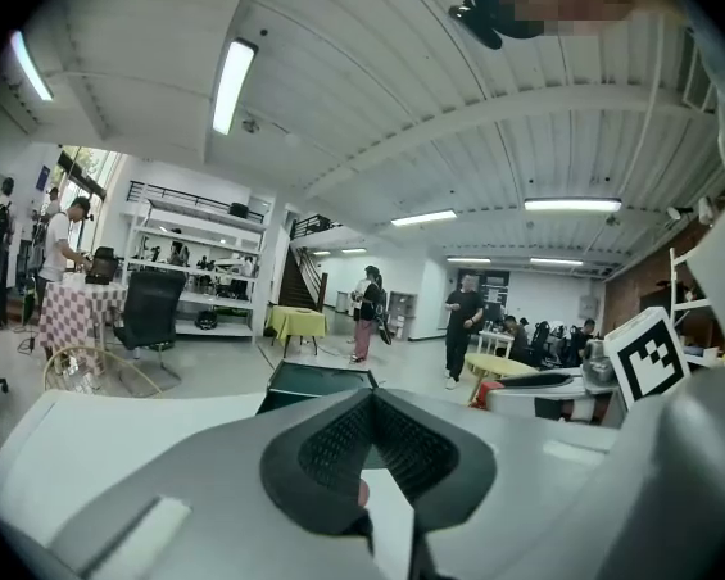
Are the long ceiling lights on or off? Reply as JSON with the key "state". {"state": "on"}
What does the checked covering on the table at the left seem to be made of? It seems to be made of fabric.
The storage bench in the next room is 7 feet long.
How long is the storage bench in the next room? The storage bench in the next room is 7 feet long.
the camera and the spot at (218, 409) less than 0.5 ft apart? nope
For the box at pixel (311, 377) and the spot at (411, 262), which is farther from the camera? Of the box at pixel (311, 377) and the spot at (411, 262), the camera is farther from the spot at (411, 262).
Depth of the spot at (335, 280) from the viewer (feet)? The distance from the camera to the spot at (335, 280) is 21.3 ft.
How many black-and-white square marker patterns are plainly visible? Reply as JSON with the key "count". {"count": 1}
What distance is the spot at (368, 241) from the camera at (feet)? Along the camera's viewing axis, the spot at (368, 241) is 18.5 ft out.
